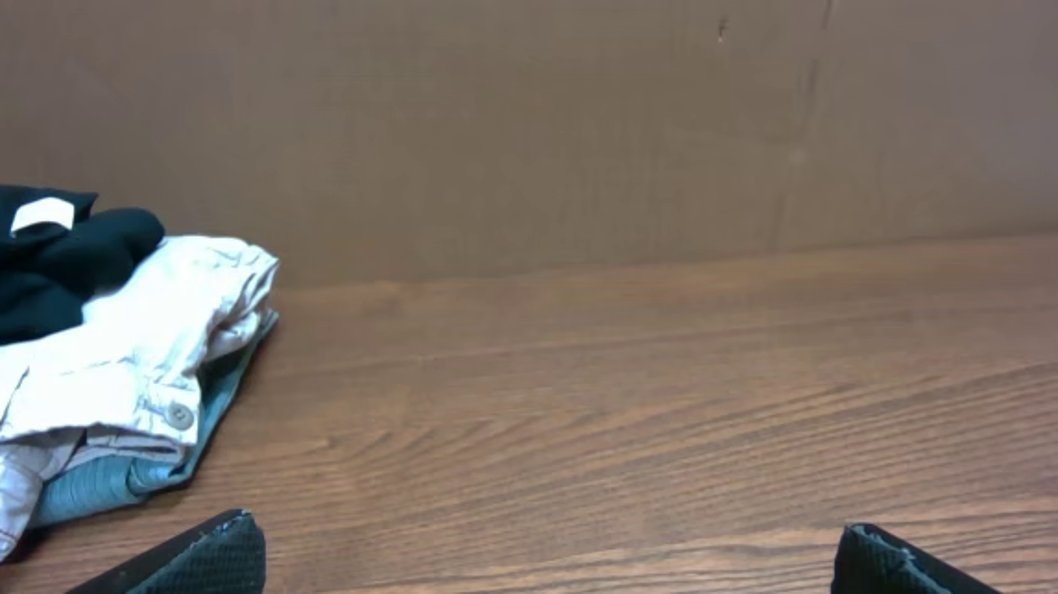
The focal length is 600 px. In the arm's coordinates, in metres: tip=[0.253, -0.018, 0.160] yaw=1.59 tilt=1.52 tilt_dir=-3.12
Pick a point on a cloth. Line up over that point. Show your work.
Cloth: at (95, 386)
Going straight down, the gripper lands: below the picture
Offset right in the picture: about -0.241 m
Offset up in the picture: about 0.191 m
Picture right, in the arm's axes = (cos(yaw), sin(yaw)) = (cos(1.59), sin(1.59)) = (-0.019, 1.000)
Picture up, in the arm's axes = (-sin(yaw), cos(yaw)) = (-1.000, -0.019)
Move = offset right * picture right + offset up * picture up = -0.241 * (-0.019, 1.000) + 0.191 * (-1.000, -0.019) = (-0.186, -0.245) m
Target = tip + move = (0.253, -0.018) + (-0.186, -0.245) = (0.067, -0.263) m
Length of the move = sqrt((-0.186)^2 + (-0.245)^2) = 0.308 m
Lined up before the move (within 0.02 m)? 0.308 >= 0.02, so no
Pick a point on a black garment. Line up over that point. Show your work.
Black garment: at (32, 273)
Going straight down, the gripper lands: below the picture
Offset right in the picture: about -0.308 m
Offset up in the picture: about 0.254 m
Picture right, in the arm's axes = (cos(yaw), sin(yaw)) = (cos(1.59), sin(1.59)) = (-0.019, 1.000)
Picture up, in the arm's axes = (-sin(yaw), cos(yaw)) = (-1.000, -0.019)
Move = offset right * picture right + offset up * picture up = -0.308 * (-0.019, 1.000) + 0.254 * (-1.000, -0.019) = (-0.248, -0.313) m
Target = tip + move = (0.253, -0.018) + (-0.248, -0.313) = (0.005, -0.331) m
Length of the move = sqrt((-0.248)^2 + (-0.313)^2) = 0.399 m
Lined up before the move (within 0.02 m)? 0.399 >= 0.02, so no
